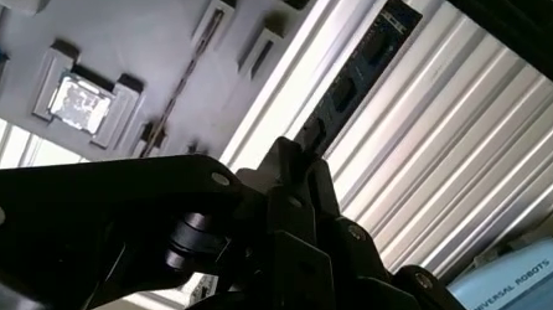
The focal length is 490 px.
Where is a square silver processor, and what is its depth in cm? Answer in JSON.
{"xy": [79, 104], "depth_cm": 33.5}
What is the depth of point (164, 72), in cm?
33.8
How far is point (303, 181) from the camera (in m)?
0.136
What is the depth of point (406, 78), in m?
0.351
